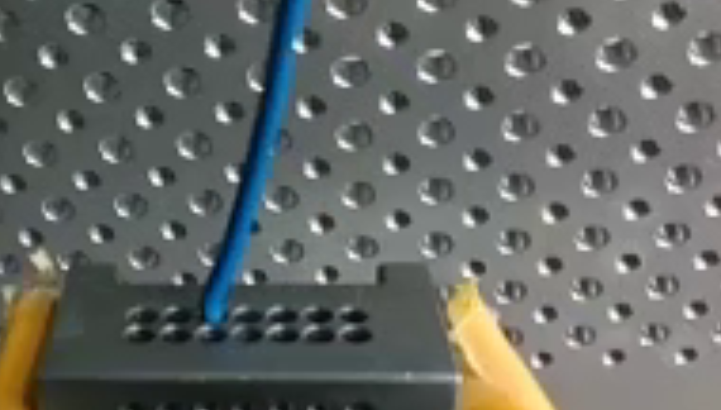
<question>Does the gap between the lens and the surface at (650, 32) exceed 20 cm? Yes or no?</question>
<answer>Yes.</answer>
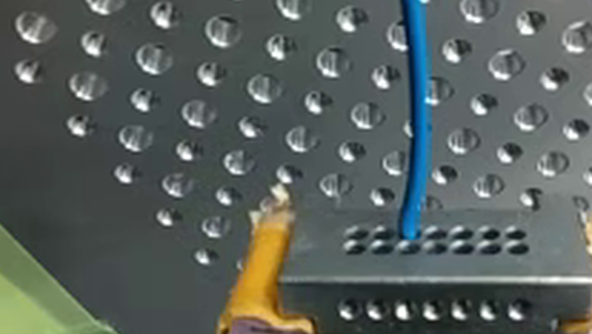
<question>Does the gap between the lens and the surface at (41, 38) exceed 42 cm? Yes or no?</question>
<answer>No.</answer>
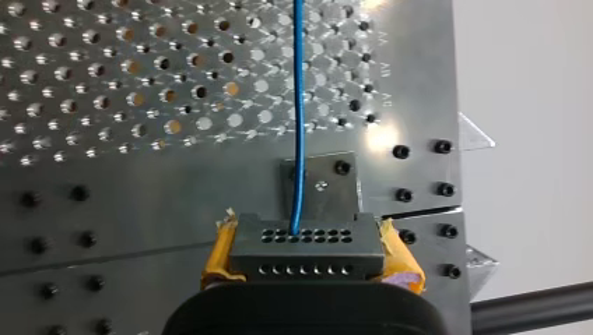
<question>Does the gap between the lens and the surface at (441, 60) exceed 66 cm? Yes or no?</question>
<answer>No.</answer>
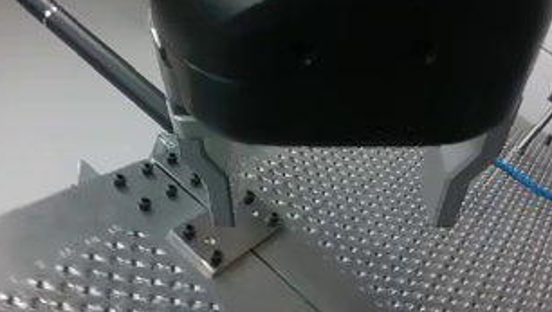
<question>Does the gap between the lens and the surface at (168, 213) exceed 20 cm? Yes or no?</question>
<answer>Yes.</answer>
